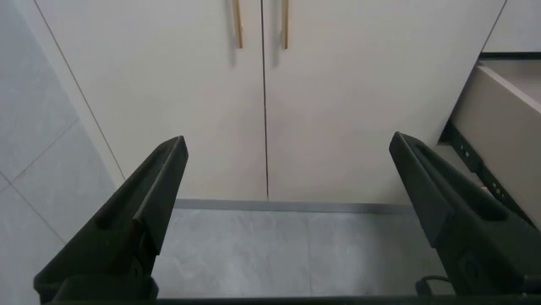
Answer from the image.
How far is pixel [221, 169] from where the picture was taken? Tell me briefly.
Looking through the camera, pixel [221, 169] is about 28.2in away.
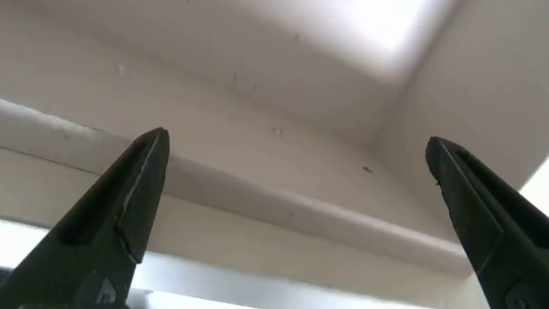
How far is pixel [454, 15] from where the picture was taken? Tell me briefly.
Looking through the camera, pixel [454, 15] is about 9.8in away.
